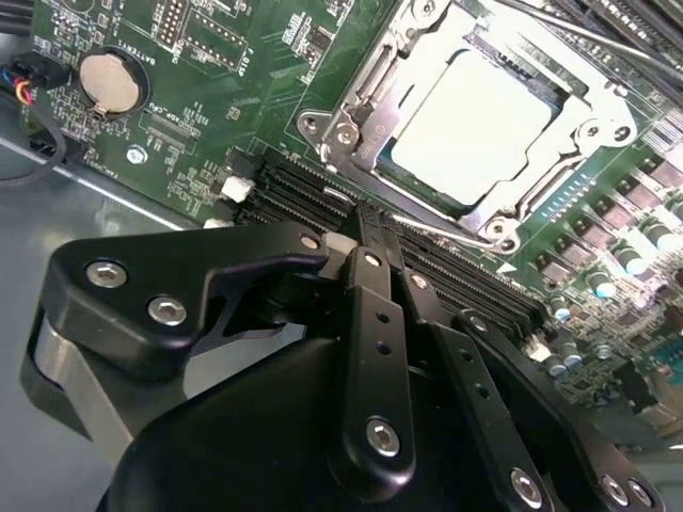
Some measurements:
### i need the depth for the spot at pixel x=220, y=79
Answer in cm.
14.6 cm

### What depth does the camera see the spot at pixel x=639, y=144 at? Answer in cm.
14.8 cm

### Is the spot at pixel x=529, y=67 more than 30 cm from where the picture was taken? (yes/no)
no

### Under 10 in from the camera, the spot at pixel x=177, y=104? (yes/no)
yes

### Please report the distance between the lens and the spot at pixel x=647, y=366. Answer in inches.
8.2 in

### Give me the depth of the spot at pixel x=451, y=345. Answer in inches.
3.7 in

